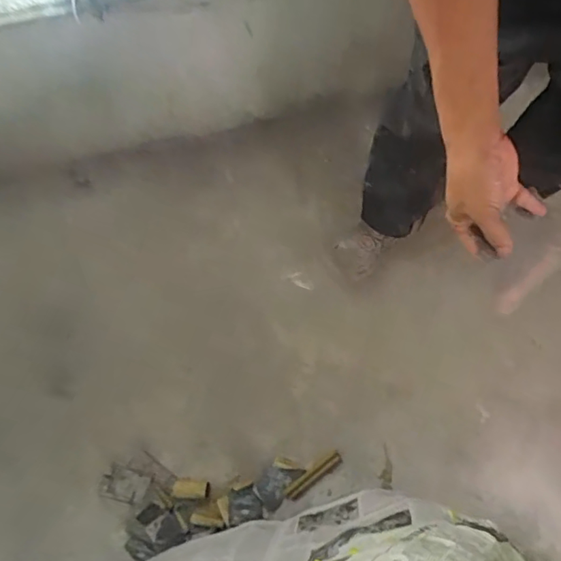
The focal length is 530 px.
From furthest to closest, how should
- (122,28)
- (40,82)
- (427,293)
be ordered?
(427,293), (40,82), (122,28)

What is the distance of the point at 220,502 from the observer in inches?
43.95

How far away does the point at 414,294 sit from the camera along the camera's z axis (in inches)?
48.35

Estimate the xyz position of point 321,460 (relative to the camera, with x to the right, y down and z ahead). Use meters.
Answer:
(0.097, 0.398, 1.131)

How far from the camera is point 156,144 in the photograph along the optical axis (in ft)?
4.30

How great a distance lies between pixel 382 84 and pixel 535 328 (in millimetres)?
659

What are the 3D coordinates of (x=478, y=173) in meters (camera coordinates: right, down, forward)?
(0.195, -0.103, 0.493)

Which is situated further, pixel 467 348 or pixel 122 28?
pixel 467 348

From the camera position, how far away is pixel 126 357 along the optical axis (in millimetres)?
1283

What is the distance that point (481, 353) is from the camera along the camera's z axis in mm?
1165

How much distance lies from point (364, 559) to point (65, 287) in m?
0.89

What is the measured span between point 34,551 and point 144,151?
2.980ft

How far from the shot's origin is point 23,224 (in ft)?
3.85

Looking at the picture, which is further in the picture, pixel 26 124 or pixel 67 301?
pixel 67 301

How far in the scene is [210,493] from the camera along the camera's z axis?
1.14 metres

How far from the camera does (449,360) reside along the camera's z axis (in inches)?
46.03

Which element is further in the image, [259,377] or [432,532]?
[259,377]

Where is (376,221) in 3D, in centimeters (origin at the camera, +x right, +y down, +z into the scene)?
(20.6, -11.8, 107.9)

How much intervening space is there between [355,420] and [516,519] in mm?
402

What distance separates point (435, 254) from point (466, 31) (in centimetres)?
82.7

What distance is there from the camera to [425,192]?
107.0 cm

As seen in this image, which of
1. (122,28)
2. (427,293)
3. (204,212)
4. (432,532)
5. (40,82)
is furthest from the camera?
(204,212)

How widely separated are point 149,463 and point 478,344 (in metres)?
0.79
